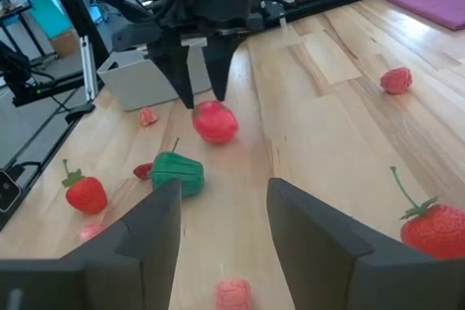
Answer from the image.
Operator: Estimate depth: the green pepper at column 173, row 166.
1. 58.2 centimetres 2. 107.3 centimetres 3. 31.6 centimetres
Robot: 3. 31.6 centimetres
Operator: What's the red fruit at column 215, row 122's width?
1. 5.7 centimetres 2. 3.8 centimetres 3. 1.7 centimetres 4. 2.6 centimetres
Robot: 1. 5.7 centimetres
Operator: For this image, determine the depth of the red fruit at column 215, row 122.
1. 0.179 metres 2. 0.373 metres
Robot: 2. 0.373 metres
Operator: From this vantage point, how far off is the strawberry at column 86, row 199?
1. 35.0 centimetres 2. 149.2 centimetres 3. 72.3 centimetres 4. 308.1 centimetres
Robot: 1. 35.0 centimetres
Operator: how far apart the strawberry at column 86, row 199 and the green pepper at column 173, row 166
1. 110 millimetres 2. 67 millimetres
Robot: 1. 110 millimetres
